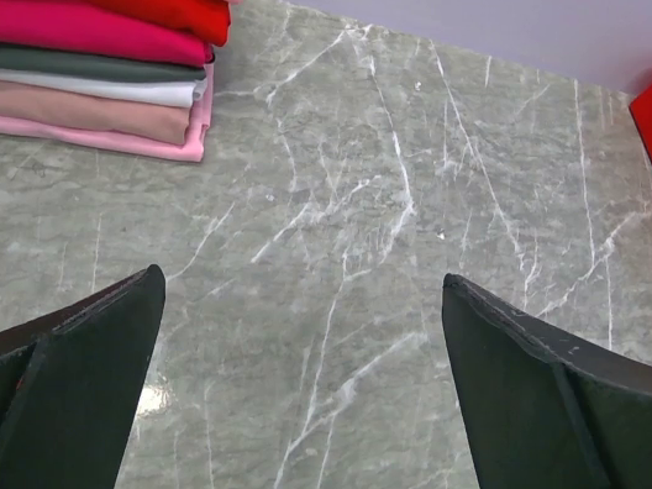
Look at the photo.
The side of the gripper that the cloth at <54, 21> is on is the left.
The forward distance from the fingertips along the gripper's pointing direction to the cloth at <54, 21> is twenty-four centimetres.
